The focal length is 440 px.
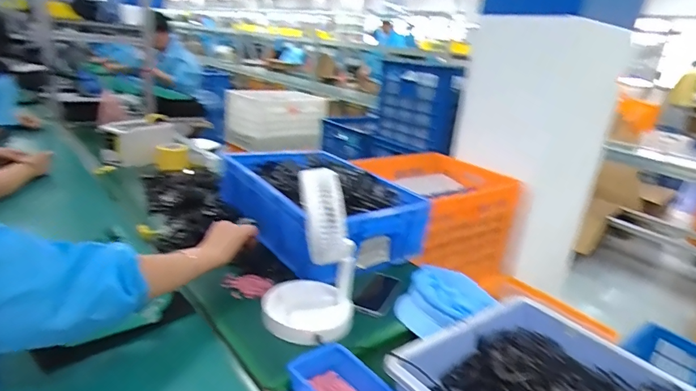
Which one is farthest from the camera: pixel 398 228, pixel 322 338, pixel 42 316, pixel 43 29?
pixel 43 29

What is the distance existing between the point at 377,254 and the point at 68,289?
1.978 ft

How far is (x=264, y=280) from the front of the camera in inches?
36.19

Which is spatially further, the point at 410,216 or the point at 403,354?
the point at 410,216

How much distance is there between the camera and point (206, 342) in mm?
769

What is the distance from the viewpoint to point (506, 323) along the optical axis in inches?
32.85

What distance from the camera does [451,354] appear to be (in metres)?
0.729

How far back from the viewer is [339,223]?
713 mm

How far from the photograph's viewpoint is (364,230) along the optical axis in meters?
0.926

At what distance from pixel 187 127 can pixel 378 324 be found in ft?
6.759

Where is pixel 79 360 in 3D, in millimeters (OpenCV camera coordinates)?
(-418, 256, 683)

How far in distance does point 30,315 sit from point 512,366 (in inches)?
27.64

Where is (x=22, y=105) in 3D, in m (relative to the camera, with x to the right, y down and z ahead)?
(-1.585, -0.440, 2.140)

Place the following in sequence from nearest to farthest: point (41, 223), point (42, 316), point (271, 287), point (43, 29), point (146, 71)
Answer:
point (42, 316) < point (271, 287) < point (41, 223) < point (43, 29) < point (146, 71)

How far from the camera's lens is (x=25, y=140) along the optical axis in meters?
1.904

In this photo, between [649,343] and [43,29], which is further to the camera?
[43,29]

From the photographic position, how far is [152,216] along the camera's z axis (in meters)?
1.232

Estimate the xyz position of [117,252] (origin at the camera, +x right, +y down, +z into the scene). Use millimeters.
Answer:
(-343, 85, 654)

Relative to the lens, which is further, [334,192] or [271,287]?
[271,287]

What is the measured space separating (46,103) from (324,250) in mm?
2257

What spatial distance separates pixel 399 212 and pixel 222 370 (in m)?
0.470

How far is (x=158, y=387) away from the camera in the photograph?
2.322ft

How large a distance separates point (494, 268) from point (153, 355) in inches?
53.77
